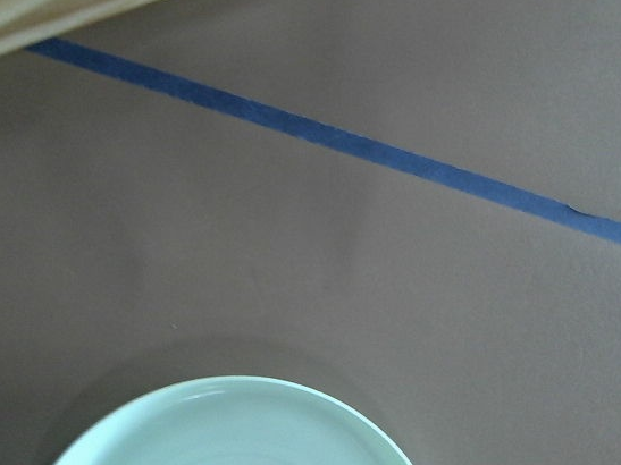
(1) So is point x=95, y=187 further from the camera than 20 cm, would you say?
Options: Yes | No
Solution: Yes
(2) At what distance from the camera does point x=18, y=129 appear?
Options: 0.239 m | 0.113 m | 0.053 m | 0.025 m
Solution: 0.239 m
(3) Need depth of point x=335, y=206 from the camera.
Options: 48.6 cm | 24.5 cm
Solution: 24.5 cm
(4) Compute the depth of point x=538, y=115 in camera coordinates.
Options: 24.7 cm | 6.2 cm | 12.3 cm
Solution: 24.7 cm
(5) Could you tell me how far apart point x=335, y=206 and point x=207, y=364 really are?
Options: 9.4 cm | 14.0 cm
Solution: 9.4 cm
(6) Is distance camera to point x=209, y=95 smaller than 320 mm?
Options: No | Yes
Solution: Yes
